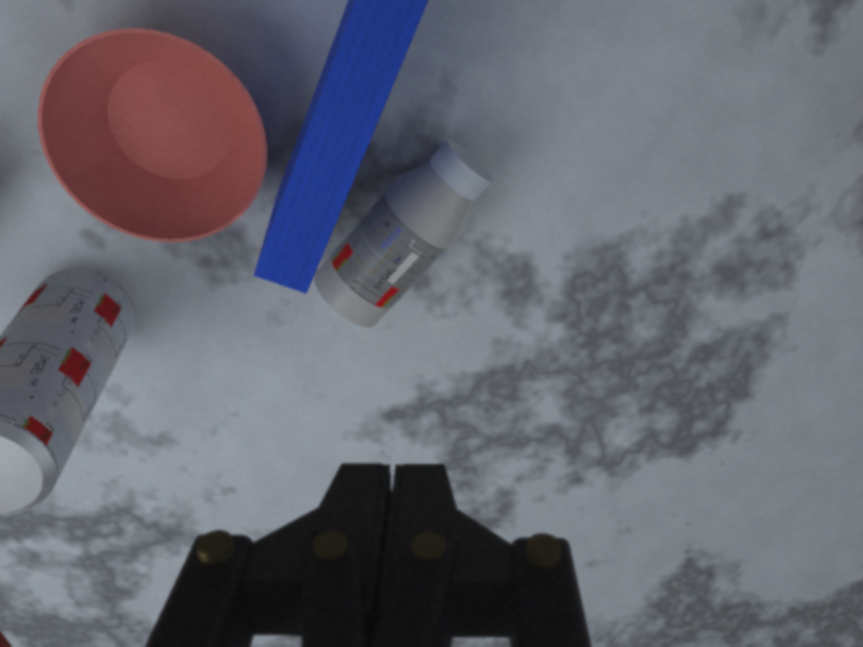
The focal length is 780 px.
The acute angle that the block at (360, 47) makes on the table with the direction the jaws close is 65 degrees.
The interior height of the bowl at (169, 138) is 31 mm.
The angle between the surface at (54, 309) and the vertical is 0 degrees.
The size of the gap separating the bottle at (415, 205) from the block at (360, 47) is 15 mm.
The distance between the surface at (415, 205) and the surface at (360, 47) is 101 mm.
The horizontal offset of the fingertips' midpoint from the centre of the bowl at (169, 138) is 108 mm.
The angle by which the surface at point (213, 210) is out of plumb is 30 degrees.
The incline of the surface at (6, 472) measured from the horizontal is 0 degrees.
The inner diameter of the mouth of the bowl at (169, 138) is 96 mm.
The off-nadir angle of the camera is 32 degrees.
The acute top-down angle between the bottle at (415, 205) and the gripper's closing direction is 49 degrees.
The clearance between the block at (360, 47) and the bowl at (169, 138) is 9 mm.
